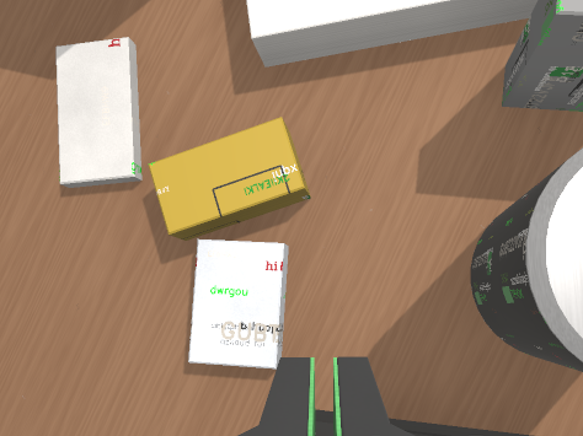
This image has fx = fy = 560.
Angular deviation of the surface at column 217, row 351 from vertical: 90 deg
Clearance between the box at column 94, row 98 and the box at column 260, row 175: 1.3 centimetres
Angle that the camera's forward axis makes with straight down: 13 deg
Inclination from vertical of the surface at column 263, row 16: 90 deg
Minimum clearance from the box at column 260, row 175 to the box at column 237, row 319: 0.4 centimetres
